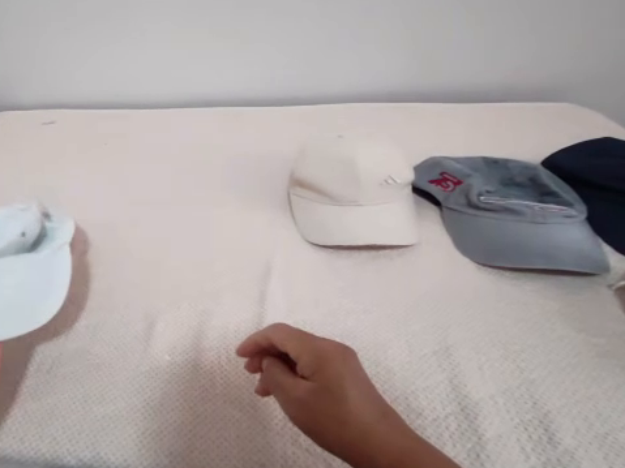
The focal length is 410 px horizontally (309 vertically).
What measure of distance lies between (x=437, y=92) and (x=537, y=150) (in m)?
0.28

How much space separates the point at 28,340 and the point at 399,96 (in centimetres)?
88.5

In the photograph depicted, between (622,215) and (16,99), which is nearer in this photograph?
(622,215)

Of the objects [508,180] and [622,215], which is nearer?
[622,215]

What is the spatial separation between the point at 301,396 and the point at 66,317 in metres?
0.29

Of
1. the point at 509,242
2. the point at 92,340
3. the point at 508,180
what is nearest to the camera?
the point at 92,340

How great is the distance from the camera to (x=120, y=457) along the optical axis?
1.143 ft

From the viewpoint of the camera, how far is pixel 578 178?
66.1 cm

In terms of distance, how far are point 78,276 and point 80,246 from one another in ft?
0.22

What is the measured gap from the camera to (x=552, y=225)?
57.5 centimetres

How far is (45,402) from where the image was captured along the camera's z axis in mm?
360

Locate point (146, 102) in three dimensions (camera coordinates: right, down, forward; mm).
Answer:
(-378, -404, 852)

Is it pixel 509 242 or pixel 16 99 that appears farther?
pixel 16 99

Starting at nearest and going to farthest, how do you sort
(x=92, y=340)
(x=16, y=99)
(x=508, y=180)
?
(x=92, y=340)
(x=508, y=180)
(x=16, y=99)

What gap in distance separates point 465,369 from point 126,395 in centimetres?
31.2

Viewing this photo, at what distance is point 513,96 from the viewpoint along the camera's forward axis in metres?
0.96

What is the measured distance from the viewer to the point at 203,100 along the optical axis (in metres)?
0.86

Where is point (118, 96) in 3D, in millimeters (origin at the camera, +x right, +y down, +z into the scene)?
(-442, -424, 831)

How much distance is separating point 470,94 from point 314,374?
2.849 feet

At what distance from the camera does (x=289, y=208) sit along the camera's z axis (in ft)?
2.01

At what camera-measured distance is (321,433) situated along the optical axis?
0.950 feet

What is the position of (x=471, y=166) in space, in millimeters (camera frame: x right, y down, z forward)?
(225, -141, 696)

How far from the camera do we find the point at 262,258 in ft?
1.74
